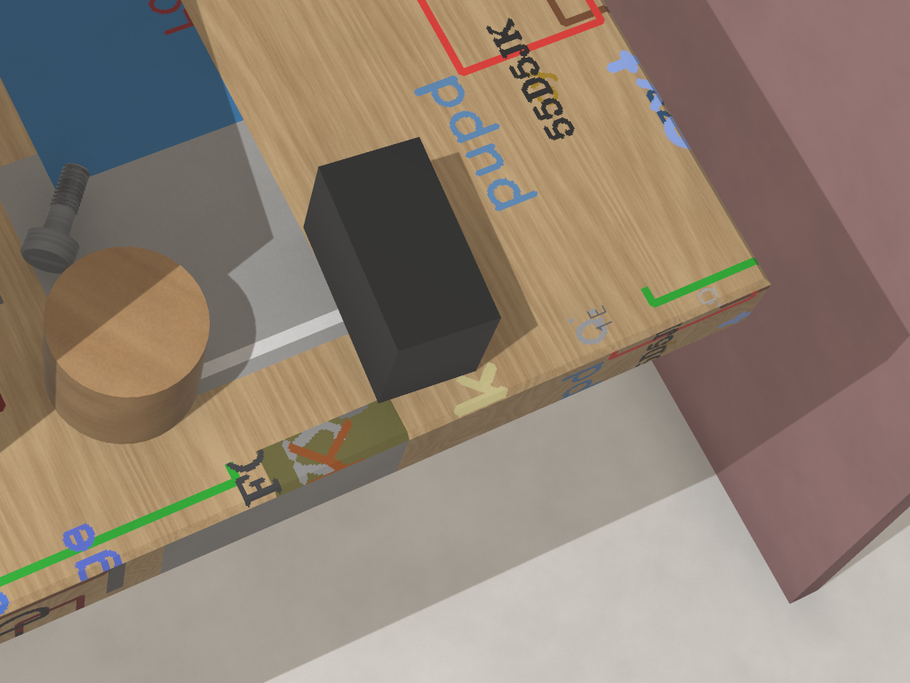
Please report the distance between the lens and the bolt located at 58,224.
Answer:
About 608 mm.
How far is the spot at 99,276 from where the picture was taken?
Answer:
About 579 mm.
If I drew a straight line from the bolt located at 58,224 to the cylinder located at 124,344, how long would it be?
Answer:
About 53 mm.
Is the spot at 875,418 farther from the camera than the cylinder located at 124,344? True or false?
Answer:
True.
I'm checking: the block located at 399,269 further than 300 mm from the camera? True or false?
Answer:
True.
